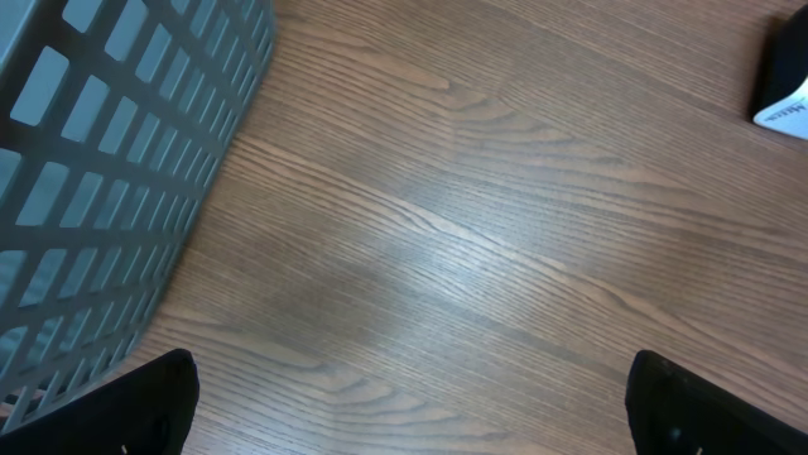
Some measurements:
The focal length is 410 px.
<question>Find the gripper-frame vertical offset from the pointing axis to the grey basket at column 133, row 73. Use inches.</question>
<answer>The gripper should go 2.2 in up.</answer>
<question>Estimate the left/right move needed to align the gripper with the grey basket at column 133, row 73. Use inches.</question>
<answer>From here, 4.7 in to the left.</answer>
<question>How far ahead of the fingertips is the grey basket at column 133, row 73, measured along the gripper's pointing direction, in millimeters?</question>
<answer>The grey basket at column 133, row 73 is 118 mm ahead.</answer>
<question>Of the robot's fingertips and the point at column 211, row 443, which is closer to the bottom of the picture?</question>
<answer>The point at column 211, row 443 is closer to the bottom edge than the robot's fingertips.</answer>
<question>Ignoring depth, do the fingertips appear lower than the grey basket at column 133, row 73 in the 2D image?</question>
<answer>Yes.</answer>
